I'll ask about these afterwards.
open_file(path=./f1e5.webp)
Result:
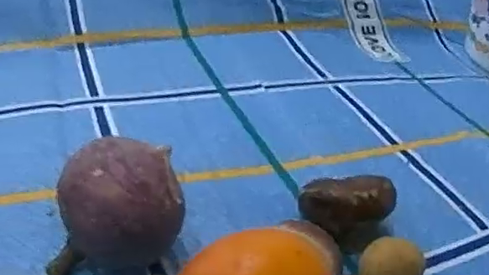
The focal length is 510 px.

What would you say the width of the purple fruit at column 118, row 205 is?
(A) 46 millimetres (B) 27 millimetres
A

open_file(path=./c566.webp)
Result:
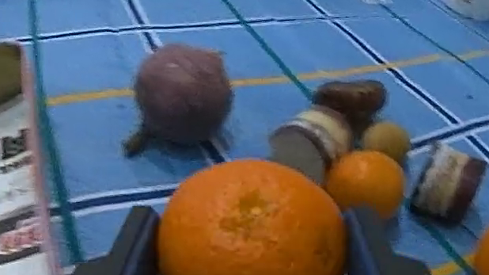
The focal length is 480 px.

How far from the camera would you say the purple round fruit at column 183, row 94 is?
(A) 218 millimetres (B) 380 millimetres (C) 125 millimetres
A

